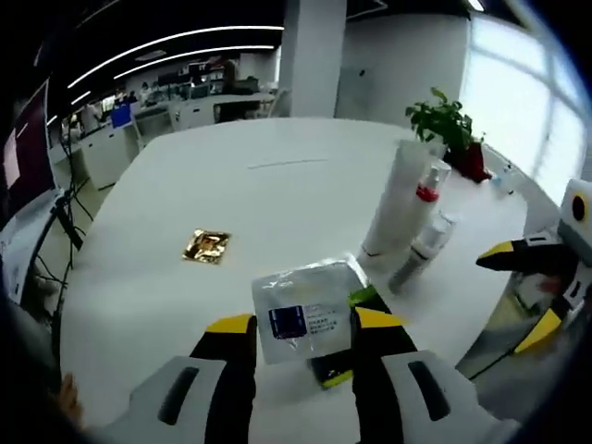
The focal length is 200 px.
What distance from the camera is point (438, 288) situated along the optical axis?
24.4cm

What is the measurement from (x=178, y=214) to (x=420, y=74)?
117.92 inches

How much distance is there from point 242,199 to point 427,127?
0.883 metres

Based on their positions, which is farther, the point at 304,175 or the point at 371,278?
the point at 304,175

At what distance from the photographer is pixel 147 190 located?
393 millimetres

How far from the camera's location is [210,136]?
28.02 inches

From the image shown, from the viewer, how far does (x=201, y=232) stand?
0.994 feet

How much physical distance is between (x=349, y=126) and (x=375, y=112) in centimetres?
226.6

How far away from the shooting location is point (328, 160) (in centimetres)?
55.7

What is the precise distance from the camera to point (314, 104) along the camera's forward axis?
101.34 inches

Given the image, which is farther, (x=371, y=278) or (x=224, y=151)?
(x=224, y=151)

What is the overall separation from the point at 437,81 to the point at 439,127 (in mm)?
1951

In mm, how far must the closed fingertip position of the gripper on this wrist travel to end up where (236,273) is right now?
156

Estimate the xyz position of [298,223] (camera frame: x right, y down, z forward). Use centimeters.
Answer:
(-0.3, 0.3, 33.7)

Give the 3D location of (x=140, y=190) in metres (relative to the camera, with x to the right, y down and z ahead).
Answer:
(-0.429, -0.085, 0.391)

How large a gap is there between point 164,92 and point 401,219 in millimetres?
5212

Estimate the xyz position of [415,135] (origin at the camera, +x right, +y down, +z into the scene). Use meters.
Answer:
(0.850, -0.633, 1.156)

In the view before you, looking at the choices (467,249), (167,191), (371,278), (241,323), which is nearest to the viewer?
(241,323)

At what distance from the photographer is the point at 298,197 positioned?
39.8 centimetres

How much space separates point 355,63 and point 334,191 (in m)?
3.548

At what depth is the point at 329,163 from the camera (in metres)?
0.540

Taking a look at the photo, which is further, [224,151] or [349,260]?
[224,151]

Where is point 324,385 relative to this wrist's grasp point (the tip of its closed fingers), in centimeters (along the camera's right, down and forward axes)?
(2.8, 12.0, 2.6)

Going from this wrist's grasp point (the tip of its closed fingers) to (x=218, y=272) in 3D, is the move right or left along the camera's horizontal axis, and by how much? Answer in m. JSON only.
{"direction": "left", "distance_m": 0.111}

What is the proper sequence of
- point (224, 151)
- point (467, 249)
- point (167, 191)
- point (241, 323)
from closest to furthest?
point (241, 323) → point (467, 249) → point (167, 191) → point (224, 151)

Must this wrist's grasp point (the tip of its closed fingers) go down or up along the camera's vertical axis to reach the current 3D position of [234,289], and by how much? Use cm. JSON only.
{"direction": "down", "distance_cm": 3.7}

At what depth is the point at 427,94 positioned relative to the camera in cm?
172.9
